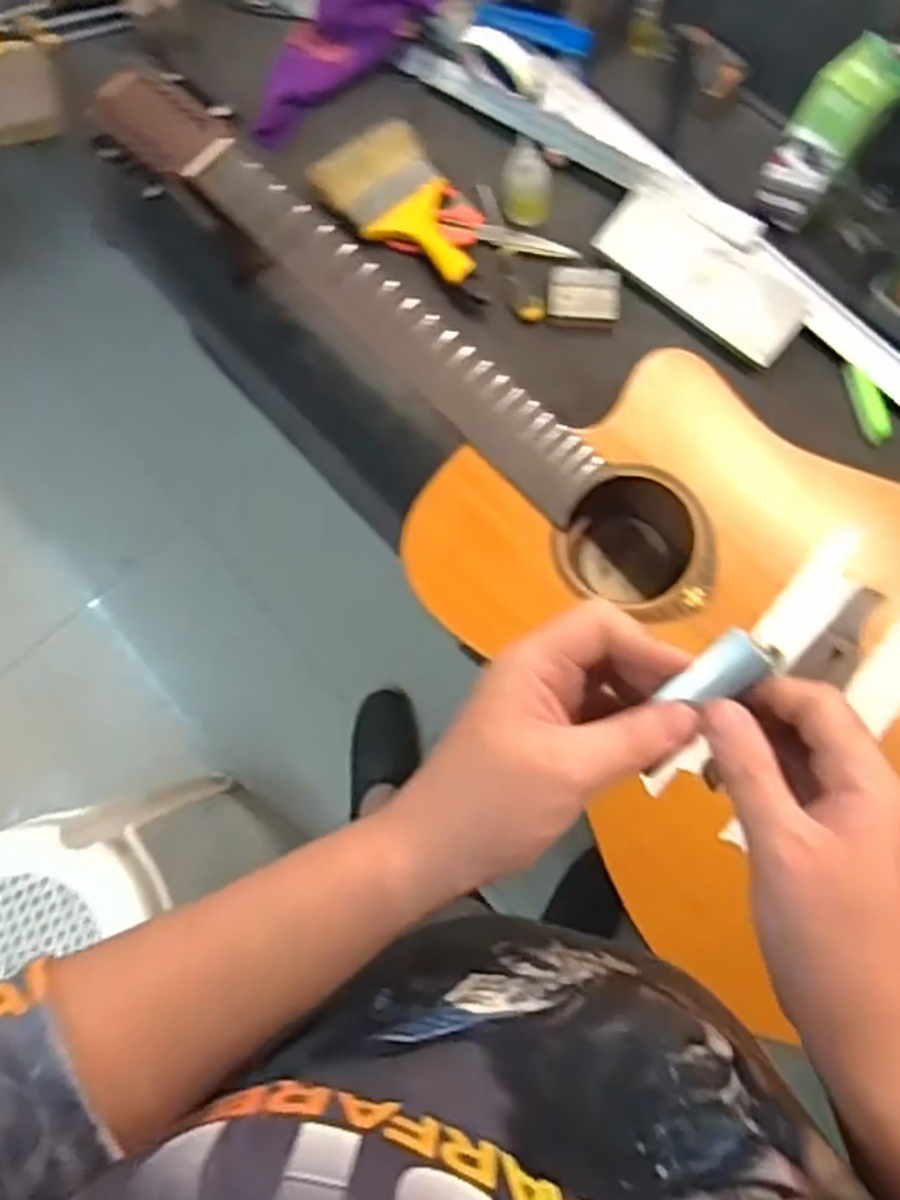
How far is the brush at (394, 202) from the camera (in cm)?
85.1
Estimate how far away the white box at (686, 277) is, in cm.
79.3
